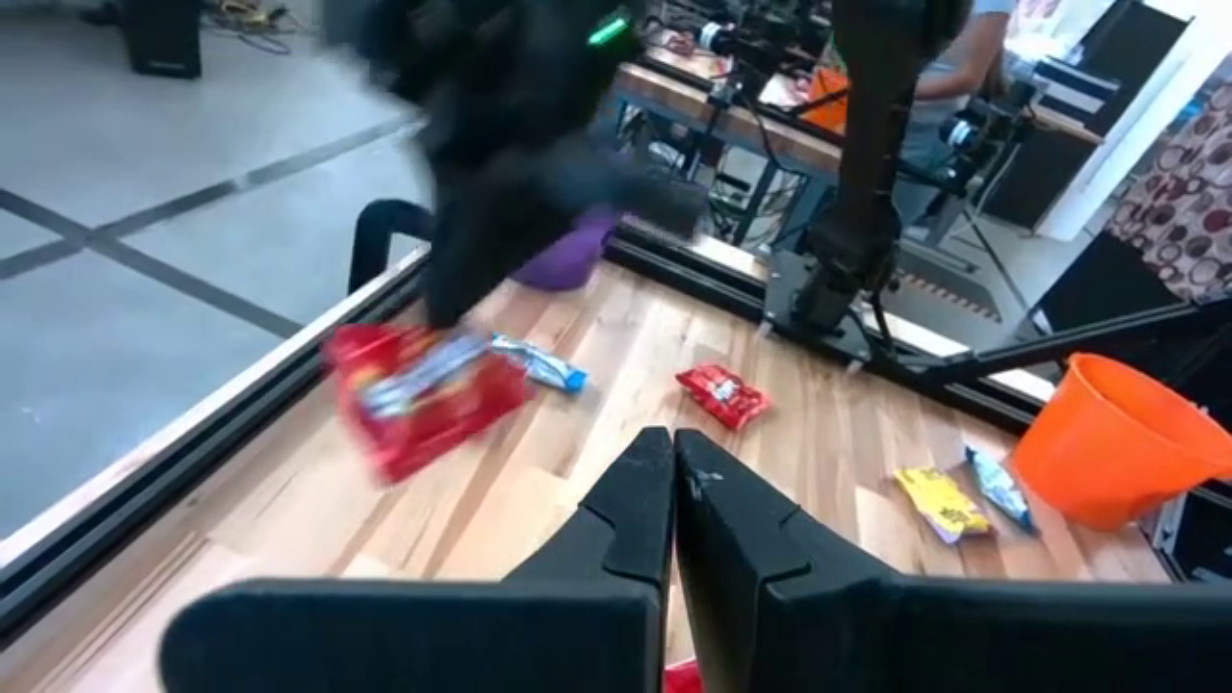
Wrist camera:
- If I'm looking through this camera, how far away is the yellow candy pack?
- Estimated at 53.3 centimetres.
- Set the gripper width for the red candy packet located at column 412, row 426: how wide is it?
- Best guess: 6.3 centimetres.
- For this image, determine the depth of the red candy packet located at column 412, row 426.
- It's roughly 25.5 centimetres from the lens.
